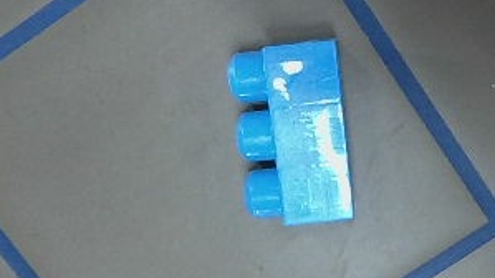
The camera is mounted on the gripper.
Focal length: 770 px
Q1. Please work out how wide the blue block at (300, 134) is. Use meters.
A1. 0.056 m

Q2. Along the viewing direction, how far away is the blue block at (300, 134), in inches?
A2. 15.6 in

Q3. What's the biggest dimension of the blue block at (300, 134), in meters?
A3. 0.093 m

